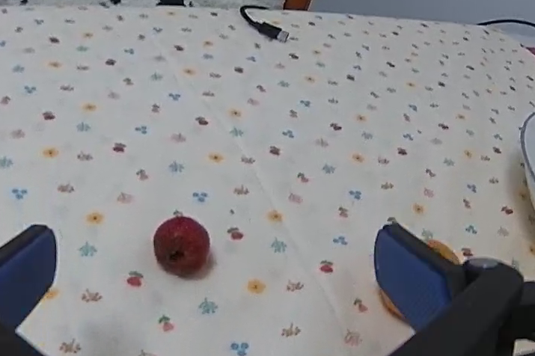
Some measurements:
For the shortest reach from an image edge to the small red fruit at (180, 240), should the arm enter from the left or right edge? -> left
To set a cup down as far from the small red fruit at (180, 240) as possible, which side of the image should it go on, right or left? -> right
